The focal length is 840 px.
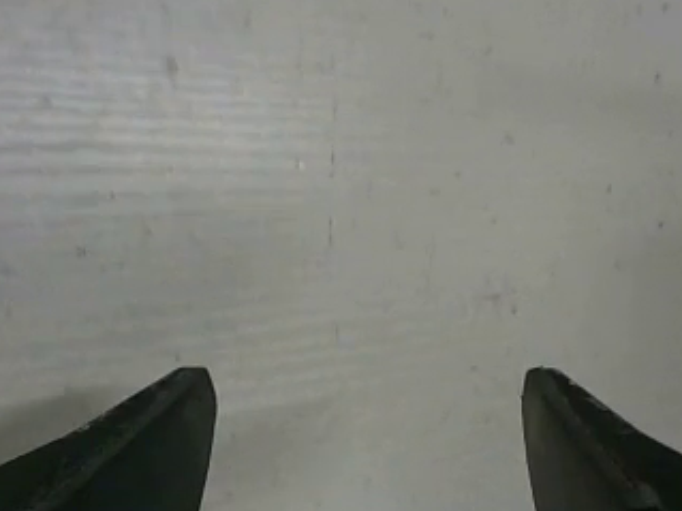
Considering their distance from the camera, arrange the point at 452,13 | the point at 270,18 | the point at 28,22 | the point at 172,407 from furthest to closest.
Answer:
the point at 452,13 → the point at 270,18 → the point at 28,22 → the point at 172,407

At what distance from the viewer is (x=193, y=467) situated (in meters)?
0.14

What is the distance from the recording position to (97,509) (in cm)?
9.6

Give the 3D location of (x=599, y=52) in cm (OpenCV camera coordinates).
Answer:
(7.7, -6.0, 24.7)

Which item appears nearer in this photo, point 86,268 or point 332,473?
point 86,268

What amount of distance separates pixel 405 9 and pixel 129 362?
0.11 meters

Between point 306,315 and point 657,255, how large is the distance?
0.423 feet

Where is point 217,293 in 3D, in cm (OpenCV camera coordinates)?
(-2.6, 0.8, 18.1)

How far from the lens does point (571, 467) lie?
0.11 metres

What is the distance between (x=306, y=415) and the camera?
0.19 metres

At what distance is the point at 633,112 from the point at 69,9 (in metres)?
0.17

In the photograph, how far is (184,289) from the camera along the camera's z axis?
17.7 cm

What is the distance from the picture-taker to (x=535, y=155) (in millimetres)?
232

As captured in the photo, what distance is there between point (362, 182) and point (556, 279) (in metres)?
0.07

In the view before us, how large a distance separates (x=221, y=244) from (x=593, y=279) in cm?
11.9

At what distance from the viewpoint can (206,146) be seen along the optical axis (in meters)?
0.18

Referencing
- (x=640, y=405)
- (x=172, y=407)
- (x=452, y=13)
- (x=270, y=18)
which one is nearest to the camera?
(x=172, y=407)

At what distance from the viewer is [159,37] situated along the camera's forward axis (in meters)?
0.17

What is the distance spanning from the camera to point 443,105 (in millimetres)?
215

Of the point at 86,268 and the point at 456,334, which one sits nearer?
the point at 86,268

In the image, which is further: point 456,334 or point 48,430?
point 456,334

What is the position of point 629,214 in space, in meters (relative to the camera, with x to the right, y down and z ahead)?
(0.089, -0.012, 0.253)

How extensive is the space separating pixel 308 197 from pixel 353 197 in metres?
0.01
